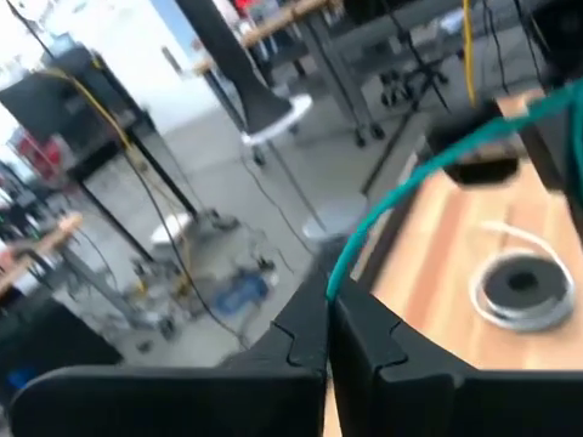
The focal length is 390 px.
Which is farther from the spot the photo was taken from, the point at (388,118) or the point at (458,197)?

The point at (388,118), it's more distant.

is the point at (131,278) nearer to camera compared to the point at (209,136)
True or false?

true

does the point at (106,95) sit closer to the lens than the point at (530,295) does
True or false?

false

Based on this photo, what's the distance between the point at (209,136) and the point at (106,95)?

Somewhere around 262 cm.

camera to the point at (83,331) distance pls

It's roughly 215 cm from the lens.

